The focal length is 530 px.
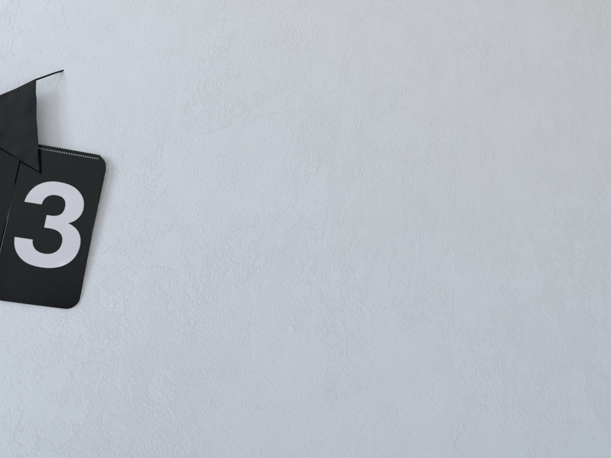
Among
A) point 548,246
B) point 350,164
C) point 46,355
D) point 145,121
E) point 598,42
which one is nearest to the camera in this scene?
point 46,355

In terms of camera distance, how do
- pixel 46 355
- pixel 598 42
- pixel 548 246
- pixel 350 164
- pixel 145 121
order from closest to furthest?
1. pixel 46 355
2. pixel 145 121
3. pixel 350 164
4. pixel 548 246
5. pixel 598 42

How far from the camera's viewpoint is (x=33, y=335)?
98 cm

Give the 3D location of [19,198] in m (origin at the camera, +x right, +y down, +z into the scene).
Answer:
(-0.54, -0.07, 1.00)

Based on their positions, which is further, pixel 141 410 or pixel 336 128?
pixel 336 128

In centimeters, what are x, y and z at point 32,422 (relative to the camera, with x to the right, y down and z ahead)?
(-49, 34, 95)

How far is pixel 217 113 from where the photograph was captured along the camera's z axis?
1118 mm

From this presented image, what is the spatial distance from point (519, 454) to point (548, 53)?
96 cm

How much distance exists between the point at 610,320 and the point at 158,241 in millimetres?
1046

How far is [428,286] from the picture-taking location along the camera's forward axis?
3.80ft

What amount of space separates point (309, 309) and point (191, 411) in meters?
0.30

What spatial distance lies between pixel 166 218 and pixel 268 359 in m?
0.35

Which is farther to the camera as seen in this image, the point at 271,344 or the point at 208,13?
the point at 208,13

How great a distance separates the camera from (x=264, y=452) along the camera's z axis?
1.03 meters

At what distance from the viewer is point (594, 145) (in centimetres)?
132

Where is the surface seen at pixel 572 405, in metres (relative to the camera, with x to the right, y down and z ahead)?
(0.60, 0.39, 1.19)

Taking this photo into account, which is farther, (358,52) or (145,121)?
(358,52)

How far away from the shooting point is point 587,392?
1.20m

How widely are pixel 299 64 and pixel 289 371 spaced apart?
66cm

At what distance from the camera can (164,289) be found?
104 cm

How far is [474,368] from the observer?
1152mm

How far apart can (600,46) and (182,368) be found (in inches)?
51.0

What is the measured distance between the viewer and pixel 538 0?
1.35 m
